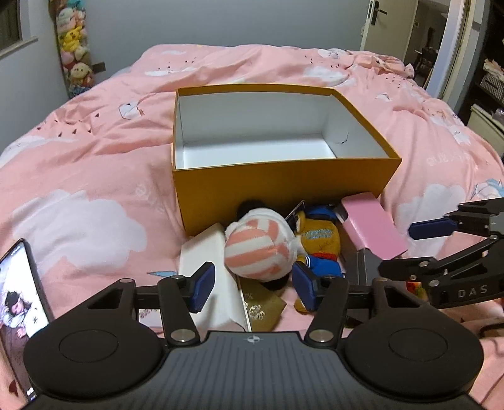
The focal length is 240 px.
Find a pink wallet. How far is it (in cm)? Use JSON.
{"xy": [372, 227], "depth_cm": 27.6}
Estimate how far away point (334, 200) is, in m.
0.31
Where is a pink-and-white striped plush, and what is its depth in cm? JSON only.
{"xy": [261, 246], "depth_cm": 19.4}
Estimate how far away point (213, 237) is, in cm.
26.4
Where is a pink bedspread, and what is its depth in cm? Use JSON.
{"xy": [78, 176], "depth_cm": 22.1}
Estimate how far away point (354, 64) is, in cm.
87.0
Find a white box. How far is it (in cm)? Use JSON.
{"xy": [211, 252], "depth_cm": 24.4}
